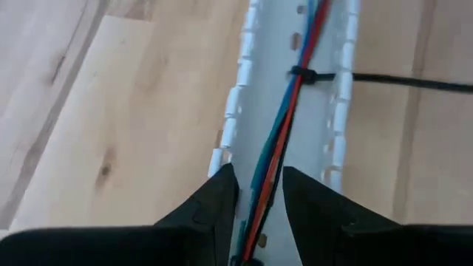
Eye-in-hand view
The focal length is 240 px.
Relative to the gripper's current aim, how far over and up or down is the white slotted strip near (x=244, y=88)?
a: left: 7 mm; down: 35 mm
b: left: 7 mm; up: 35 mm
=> b
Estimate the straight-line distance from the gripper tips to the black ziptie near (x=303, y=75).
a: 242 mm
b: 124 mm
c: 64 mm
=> c
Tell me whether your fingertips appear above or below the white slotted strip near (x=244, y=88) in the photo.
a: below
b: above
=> a
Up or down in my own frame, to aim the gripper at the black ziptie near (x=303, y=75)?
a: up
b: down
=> a
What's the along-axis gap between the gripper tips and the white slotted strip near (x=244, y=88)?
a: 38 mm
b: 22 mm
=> a
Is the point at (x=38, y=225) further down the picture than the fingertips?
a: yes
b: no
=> a
